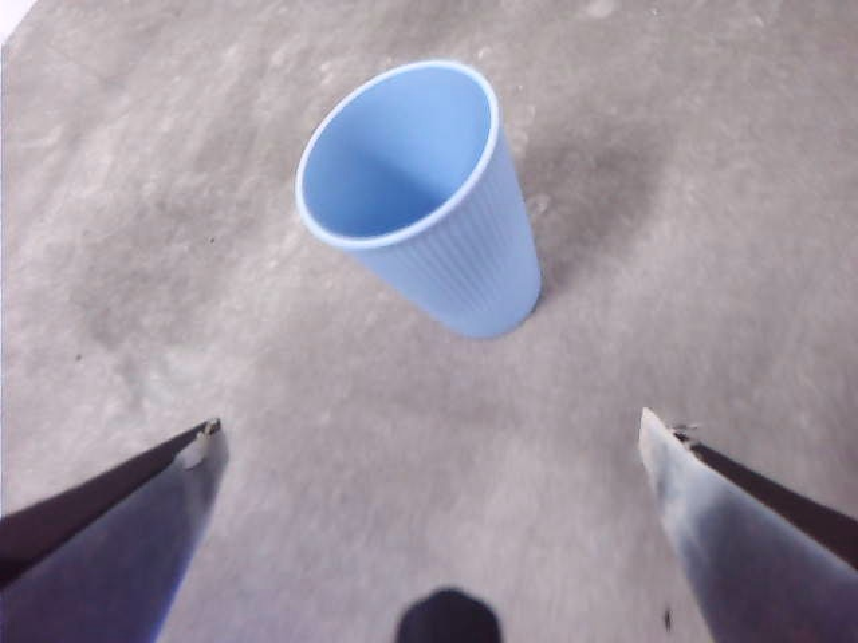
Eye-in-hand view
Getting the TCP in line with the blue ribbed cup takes 1.5 centimeters left and 3.0 centimeters up.
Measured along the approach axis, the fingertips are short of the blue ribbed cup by 16.7 centimeters.
